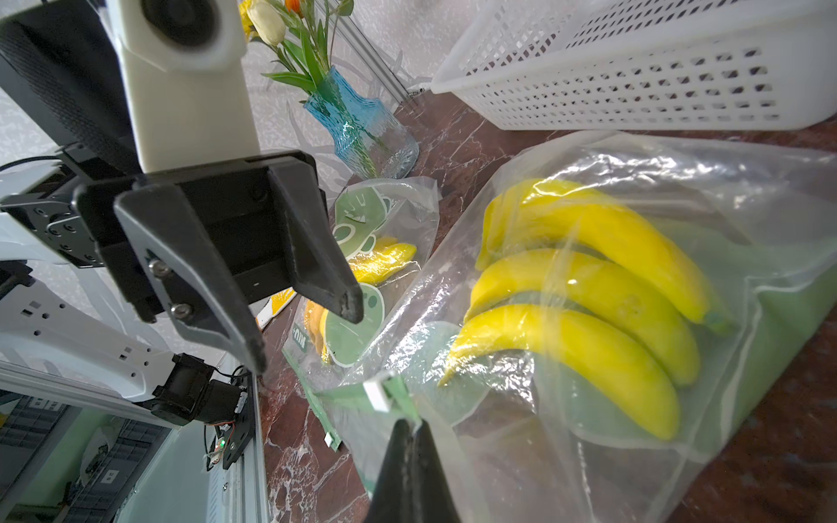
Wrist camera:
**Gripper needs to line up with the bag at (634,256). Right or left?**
Right.

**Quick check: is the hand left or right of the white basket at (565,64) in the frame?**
Left.

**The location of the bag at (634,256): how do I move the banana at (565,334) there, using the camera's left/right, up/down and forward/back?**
Right 0.03 meters / up 0.04 meters / back 0.01 meters.

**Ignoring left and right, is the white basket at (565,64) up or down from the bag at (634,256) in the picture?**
Up.

